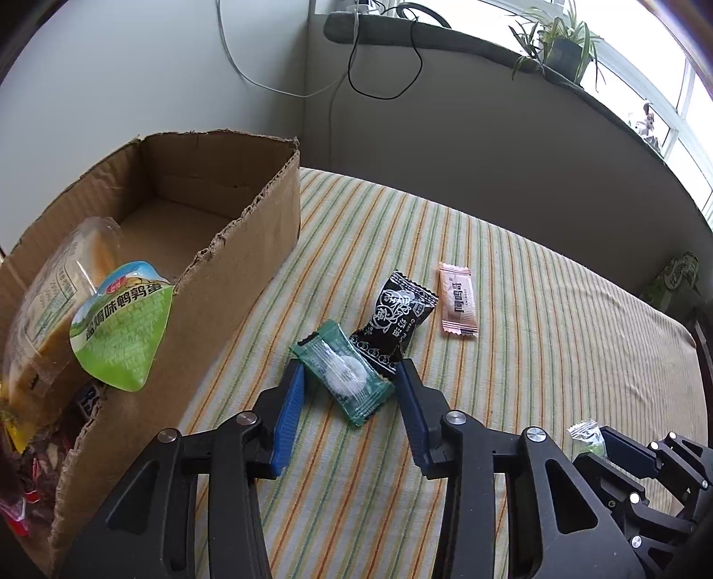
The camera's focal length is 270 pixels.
For the pink snack bar seen at x=456, y=299 versus the green candy wrapper seen at x=342, y=371, closer to the camera is the green candy wrapper.
Comparing the open cardboard box seen at x=249, y=249 and the table seen at x=535, y=320, the more distant object is the table.
From where the picture was taken, point x=421, y=237 is about 18.3 centimeters away.
From the viewpoint of this photo, the green-lidded pouch seen at x=119, y=324 is 5.1 centimeters away.
Looking through the camera, the black snack packet seen at x=395, y=319 is about 13.0 centimeters away.
Along the camera's viewing axis, point x=447, y=71 is 36.7 centimeters out.
